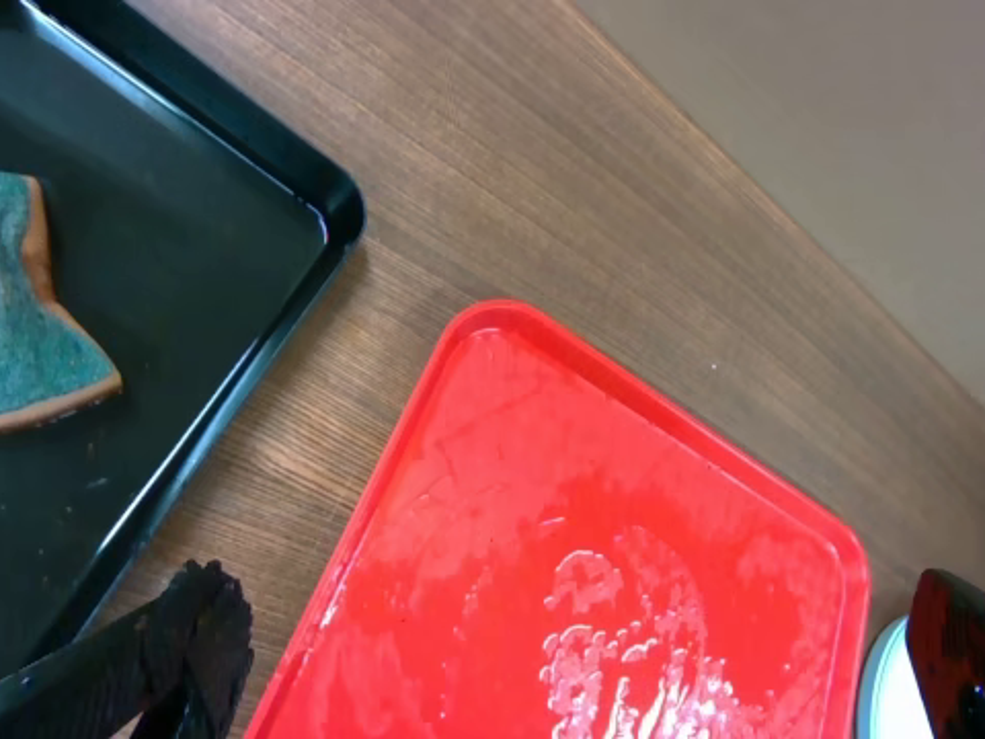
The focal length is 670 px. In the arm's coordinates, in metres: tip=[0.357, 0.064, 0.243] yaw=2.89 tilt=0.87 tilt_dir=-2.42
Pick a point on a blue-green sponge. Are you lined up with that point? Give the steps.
Blue-green sponge: at (27, 368)
Where the gripper would land, going straight down: (261, 548)
Offset right in the picture ~ -0.092 m
Offset up in the picture ~ 0.065 m
Picture right, in the arm's axes = (cos(yaw), sin(yaw)) = (cos(2.89), sin(2.89)) = (-0.969, 0.249)
Picture up, in the arm's axes = (-sin(yaw), cos(yaw)) = (-0.249, -0.969)
Move = offset right * picture right + offset up * picture up = -0.092 * (-0.969, 0.249) + 0.065 * (-0.249, -0.969) = (0.073, -0.086) m
Goal = tip + move = (0.357, 0.064) + (0.073, -0.086) = (0.430, -0.022) m
Distance to move = sqrt(0.073**2 + (-0.086)**2) = 0.113 m
Lined up (within 0.02 m)? 0.113 >= 0.02, so no
